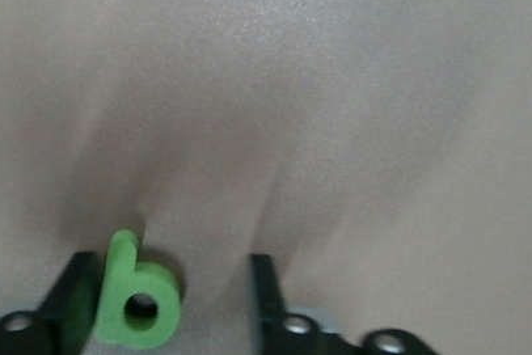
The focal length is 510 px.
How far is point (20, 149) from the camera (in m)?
0.154
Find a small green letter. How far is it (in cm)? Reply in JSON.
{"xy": [144, 324], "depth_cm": 15.1}
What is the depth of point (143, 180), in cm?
15.6
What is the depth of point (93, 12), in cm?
15.1
